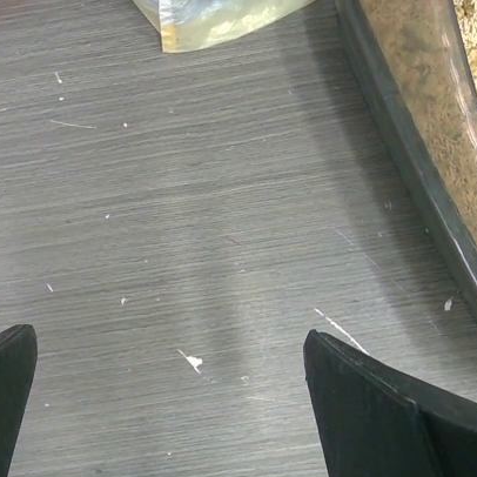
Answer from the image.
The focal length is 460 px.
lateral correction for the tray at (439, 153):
Right
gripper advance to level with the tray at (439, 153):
15 centimeters
